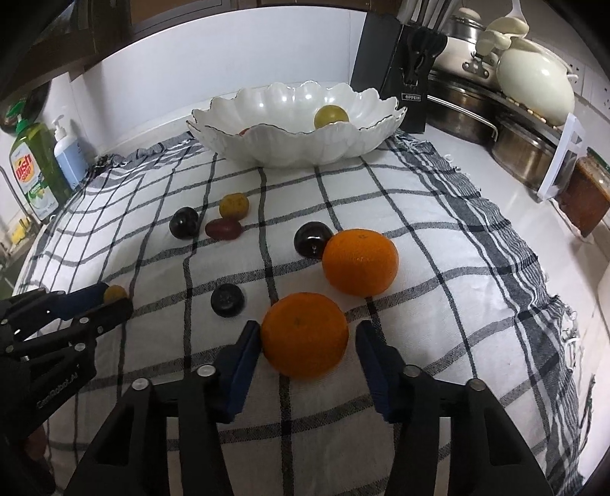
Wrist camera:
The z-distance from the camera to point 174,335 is 0.13 m.
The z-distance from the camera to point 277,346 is 0.10 m.
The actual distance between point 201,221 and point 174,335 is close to 0.11 m.
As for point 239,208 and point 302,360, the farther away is point 239,208.
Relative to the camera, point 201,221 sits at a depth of 0.20 m.
